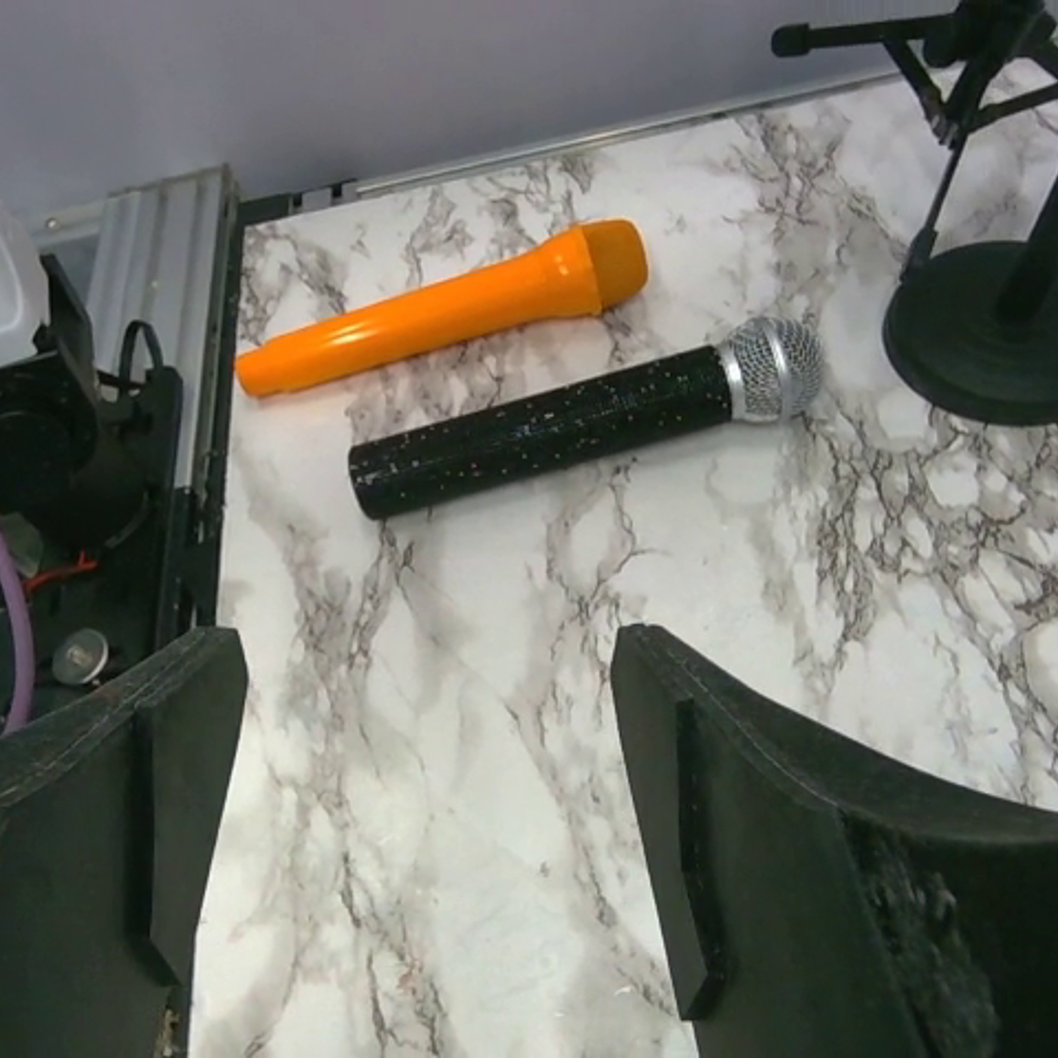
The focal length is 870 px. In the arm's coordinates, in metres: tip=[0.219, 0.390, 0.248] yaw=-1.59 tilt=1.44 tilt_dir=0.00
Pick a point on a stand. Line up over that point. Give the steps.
Stand: at (1008, 331)
Going straight down, the gripper lands at: (546, 890)
Gap right in the picture ≈ 0.240 m
Gap up in the picture ≈ 0.235 m
Picture right, in the arm's axes = (cos(yaw), sin(yaw)) = (cos(-1.59), sin(-1.59)) = (-0.019, -1.000)
Picture up, in the arm's axes = (-sin(yaw), cos(yaw)) = (1.000, -0.019)
Move = gap right × picture right + gap up × picture up = 0.240 × (-0.019, -1.000) + 0.235 × (1.000, -0.019) = (0.230, -0.244) m
Target = tip + move = (0.219, 0.390) + (0.230, -0.244) = (0.449, 0.146) m
Distance to move = √(0.230² + (-0.244)²) = 0.335 m
Lined up before moving (within 0.02 m)? 0.335 ≥ 0.02, so no
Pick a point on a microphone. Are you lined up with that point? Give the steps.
Microphone: at (761, 375)
Going straight down, the gripper lands at: (546, 890)
Gap right in the picture ≈ 0.117 m
Gap up in the picture ≈ 0.208 m
Picture right, in the arm's axes = (cos(yaw), sin(yaw)) = (cos(-1.59), sin(-1.59)) = (-0.019, -1.000)
Picture up, in the arm's axes = (-sin(yaw), cos(yaw)) = (1.000, -0.019)
Move = gap right × picture right + gap up × picture up = 0.117 × (-0.019, -1.000) + 0.208 × (1.000, -0.019) = (0.206, -0.121) m
Target = tip + move = (0.219, 0.390) + (0.206, -0.121) = (0.425, 0.269) m
Distance to move = √(0.206² + (-0.121)²) = 0.239 m
Lined up (within 0.02 m)? 0.239 ≥ 0.02, so no
